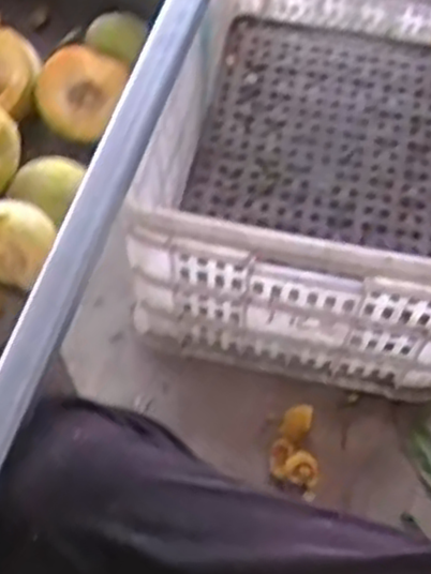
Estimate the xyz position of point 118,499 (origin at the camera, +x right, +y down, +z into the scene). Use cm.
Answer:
(-4.6, 10.1, 38.0)

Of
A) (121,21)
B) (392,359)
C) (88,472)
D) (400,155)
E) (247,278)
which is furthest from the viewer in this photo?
(400,155)

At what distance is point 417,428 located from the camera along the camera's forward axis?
86.7 cm

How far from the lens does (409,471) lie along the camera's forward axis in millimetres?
842

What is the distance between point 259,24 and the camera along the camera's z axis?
1.110 meters

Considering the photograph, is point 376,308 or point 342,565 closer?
point 342,565

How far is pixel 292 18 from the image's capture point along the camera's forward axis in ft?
3.662

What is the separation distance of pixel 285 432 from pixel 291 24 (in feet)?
1.846

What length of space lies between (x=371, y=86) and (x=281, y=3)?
171mm

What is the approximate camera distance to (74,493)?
1.232ft

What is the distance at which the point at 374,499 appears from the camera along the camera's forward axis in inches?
32.15

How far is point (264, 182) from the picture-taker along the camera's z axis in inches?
39.30

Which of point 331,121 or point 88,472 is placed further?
point 331,121

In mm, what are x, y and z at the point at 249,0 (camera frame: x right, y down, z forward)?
(45, -385, 1103)

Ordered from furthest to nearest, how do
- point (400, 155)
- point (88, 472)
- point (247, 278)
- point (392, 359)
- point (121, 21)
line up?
point (400, 155), point (392, 359), point (247, 278), point (121, 21), point (88, 472)

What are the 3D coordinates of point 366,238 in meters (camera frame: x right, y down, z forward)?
(0.182, -0.059, 0.984)

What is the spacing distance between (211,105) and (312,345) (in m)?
0.358

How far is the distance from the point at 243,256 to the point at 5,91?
9.54 inches

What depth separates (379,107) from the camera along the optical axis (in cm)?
103.1

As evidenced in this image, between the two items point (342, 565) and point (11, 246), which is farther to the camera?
point (11, 246)

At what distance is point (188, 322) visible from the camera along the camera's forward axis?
32.38 inches

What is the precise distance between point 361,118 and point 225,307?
38.0 cm

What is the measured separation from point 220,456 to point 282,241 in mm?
338
